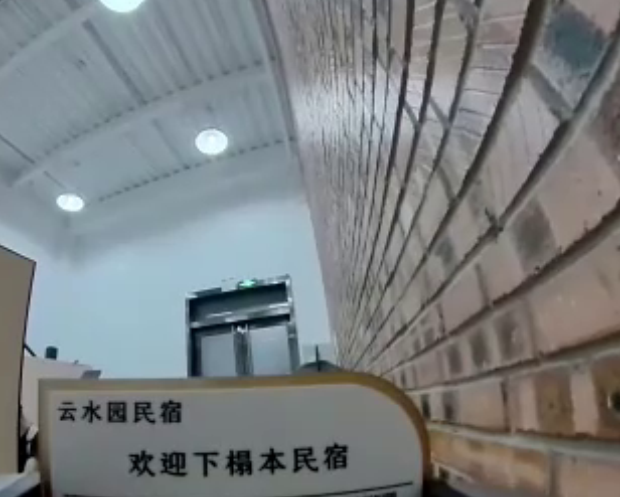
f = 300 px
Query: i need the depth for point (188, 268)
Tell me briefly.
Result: 5.43 meters or so.
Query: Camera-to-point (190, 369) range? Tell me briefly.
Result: Approximately 4.53 meters.
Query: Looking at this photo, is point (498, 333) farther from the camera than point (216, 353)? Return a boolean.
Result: false
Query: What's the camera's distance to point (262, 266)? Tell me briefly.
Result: Close to 5.35 meters.
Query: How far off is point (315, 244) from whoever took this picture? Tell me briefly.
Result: It's roughly 5.48 meters from the lens.
